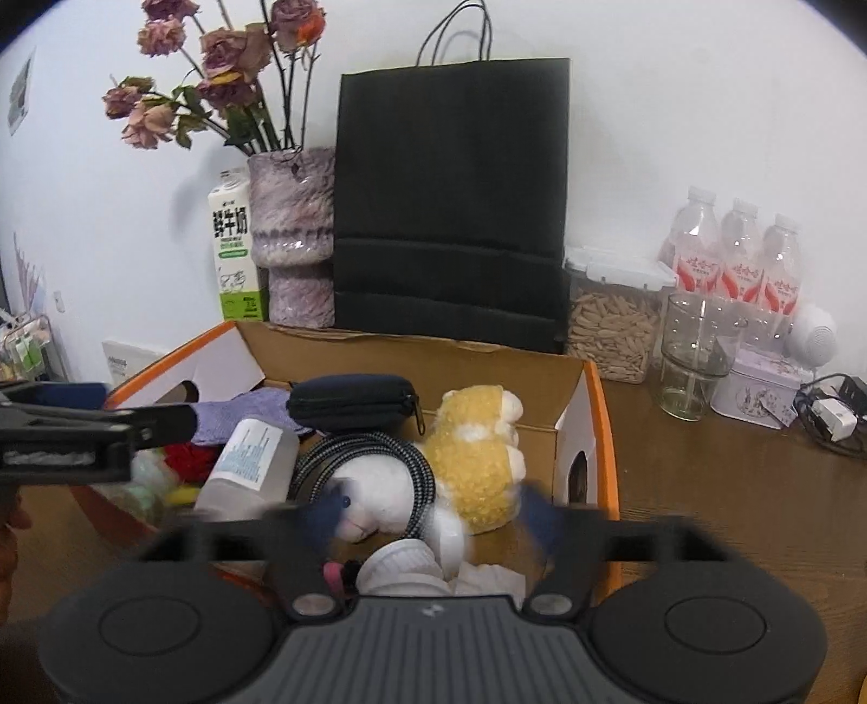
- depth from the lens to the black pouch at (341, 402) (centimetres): 21.0
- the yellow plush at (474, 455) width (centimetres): 5.2
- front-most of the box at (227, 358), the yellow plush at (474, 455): yellow plush
